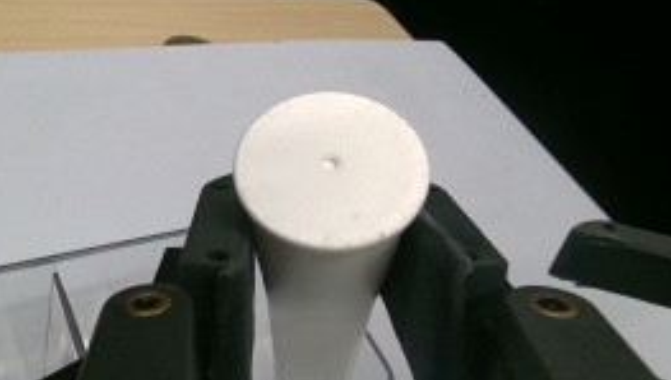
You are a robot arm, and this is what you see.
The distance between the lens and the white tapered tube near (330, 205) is 3.6 in.
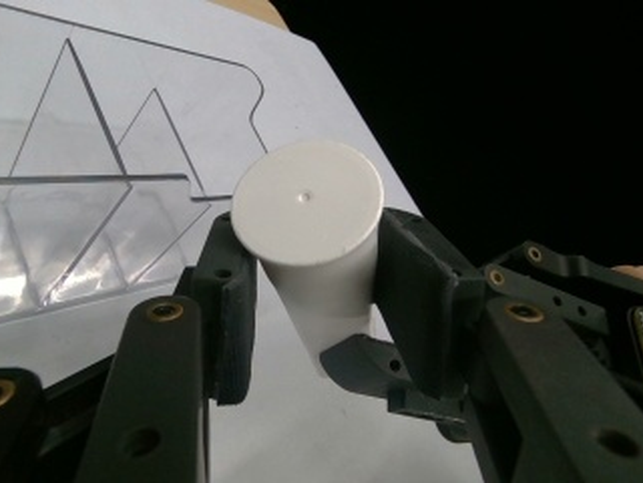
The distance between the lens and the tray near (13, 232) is 4.5 in.
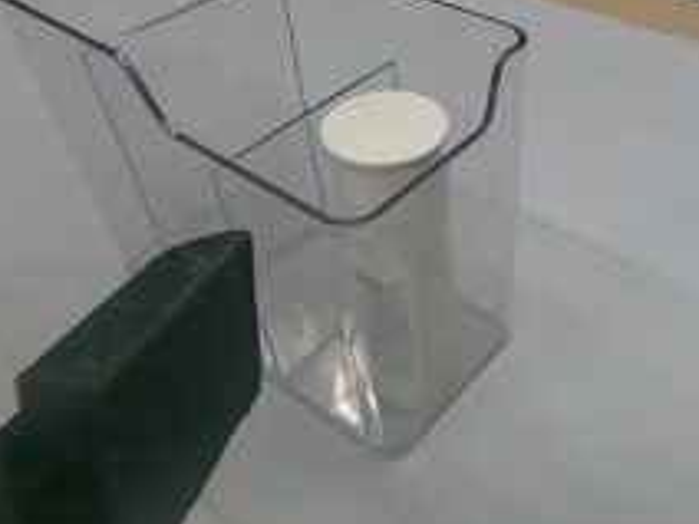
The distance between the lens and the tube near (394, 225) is 5.5 in.
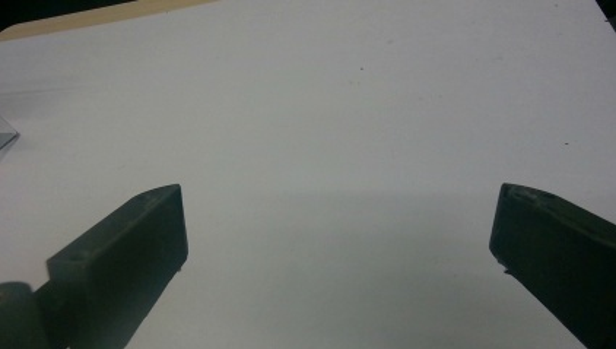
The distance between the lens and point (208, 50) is 12.0 in.
